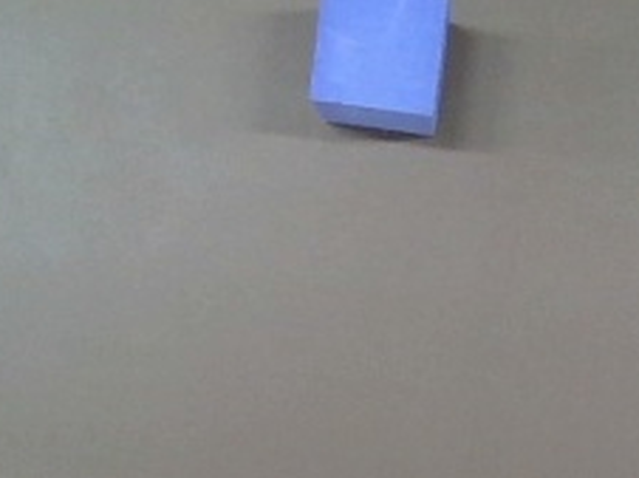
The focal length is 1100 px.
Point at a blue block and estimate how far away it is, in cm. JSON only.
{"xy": [383, 32], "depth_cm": 51.5}
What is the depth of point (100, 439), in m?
0.59
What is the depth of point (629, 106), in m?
0.57
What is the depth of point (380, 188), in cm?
58.0
